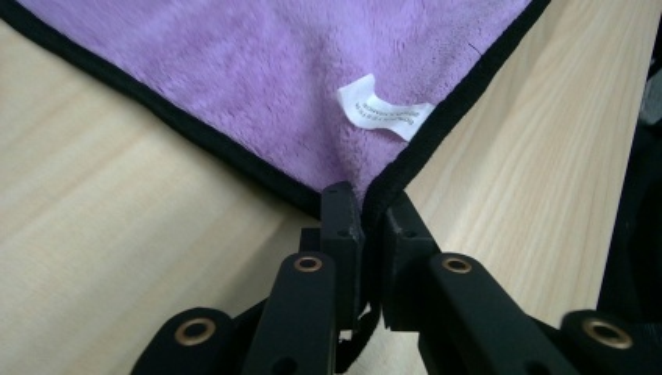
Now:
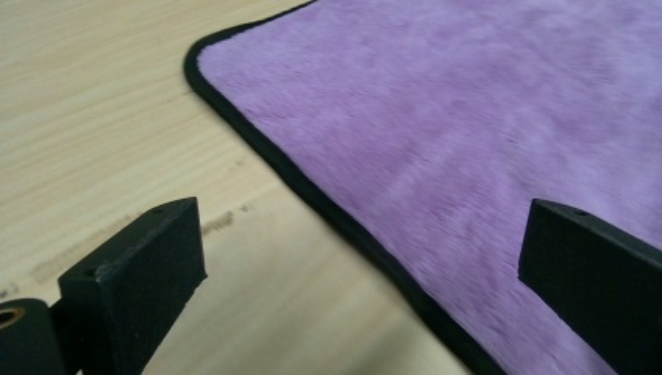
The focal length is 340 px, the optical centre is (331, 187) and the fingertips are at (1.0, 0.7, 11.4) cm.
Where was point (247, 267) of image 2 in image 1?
out of view
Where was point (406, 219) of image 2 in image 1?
[160, 50]
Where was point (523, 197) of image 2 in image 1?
[287, 29]
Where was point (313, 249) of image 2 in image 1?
[51, 91]
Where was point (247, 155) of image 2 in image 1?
out of view
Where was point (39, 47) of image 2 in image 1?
out of view
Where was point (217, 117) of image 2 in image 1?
out of view
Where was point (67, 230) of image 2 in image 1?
out of view
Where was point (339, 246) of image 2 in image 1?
[85, 85]
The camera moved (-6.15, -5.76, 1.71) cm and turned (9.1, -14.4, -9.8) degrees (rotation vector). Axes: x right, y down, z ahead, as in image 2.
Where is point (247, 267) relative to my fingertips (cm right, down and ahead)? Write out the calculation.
In image 1: out of view, so can't triangulate
Depth ≈ 14.1 cm
Right of the camera = (x - centre x) × depth / focal length = (247 - 331) × 14.1 / 340 = -3.5 cm
Down from the camera = (y - centre y) × depth / focal length = (267 - 187) × 14.1 / 340 = 3.3 cm
Offset = (right, down, depth) - fingertips = (-3.5, 3.3, 14.1) - (1.0, 0.7, 11.4) = (-4.5, 2.6, 2.7) cm
Between the fingers? no
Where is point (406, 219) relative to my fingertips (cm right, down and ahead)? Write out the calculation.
In image 1: (160, 50)
Lens distortion: small
Without the rotation = (160, 50) rotated by (-9.1, 14.4, 9.8) degrees = (280, 101)
Disparity in x = 280 - 406 = -126 px
Pixels from centre = 280 - 331 = -51 px
Depth = (focal length × move right - pixels from centre × move ahead) / disparity = (340 × (-6.15) - (-51) × 1.71) / (-126) = (-2091 - (-87.21)) / (-126) = -2003.79 / (-126) = 15.9 cm
Right of the camera = (x - centre x) × depth / focal length = (406 - 331) × 15.9 / 340 = 3.5 cm
Down from the camera = (y - centre y) × depth / focal length = (219 - 187) × 15.9 / 340 = 1.5 cm
Offset = (right, down, depth) - fingertips = (3.5, 1.5, 15.9) - (1.0, 0.7, 11.4) = (2.5, 0.8, 4.5) cm
Between the fingers? no
